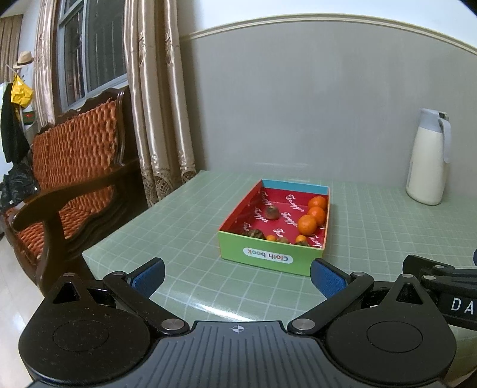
(1) What's the camera's distance to the small orange fruit at (307, 223)? [cm]
Solution: 40.5
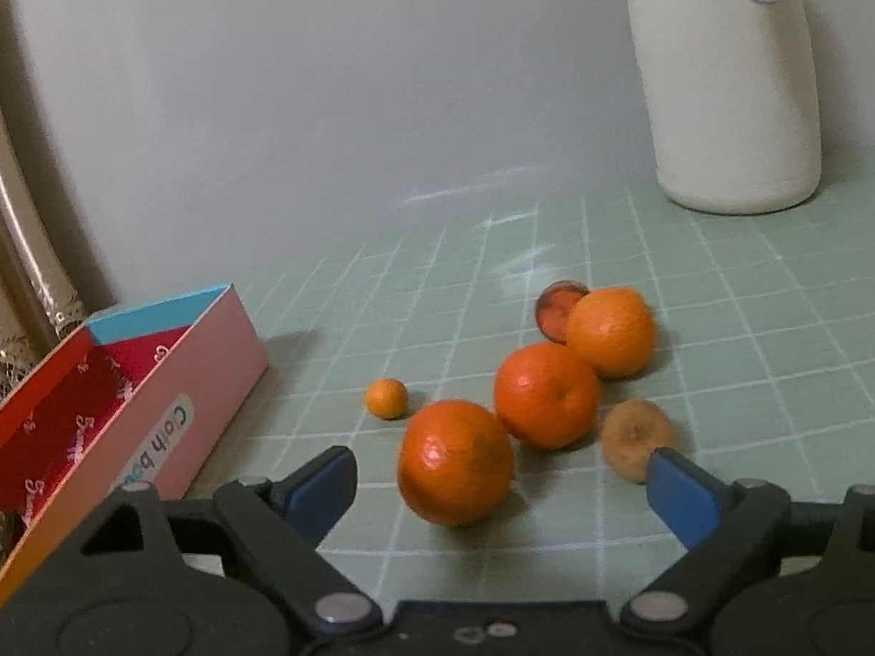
(2) What's the camera's distance to the white thermos jug at (722, 42)? [cm]
Solution: 27.2
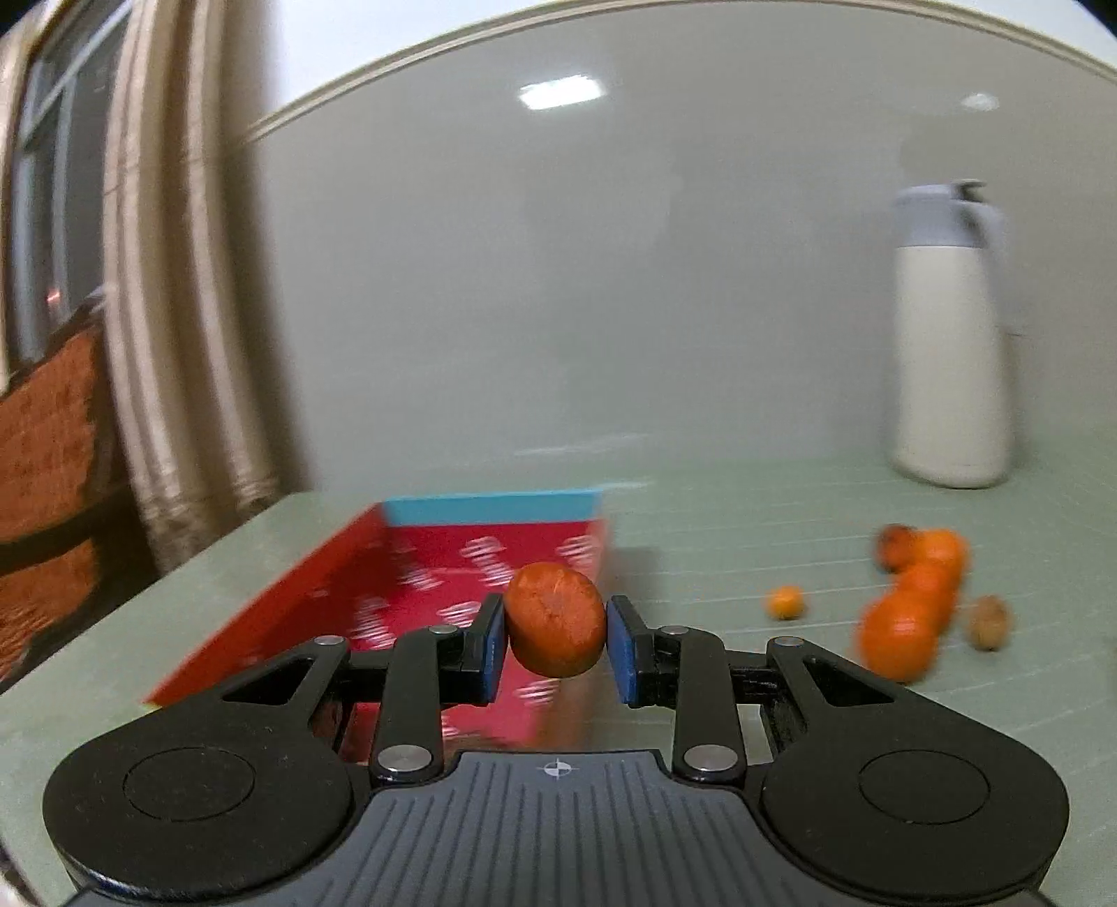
(3) What's the camera's distance to the white jug at (951, 370)? [cm]
Solution: 33.4
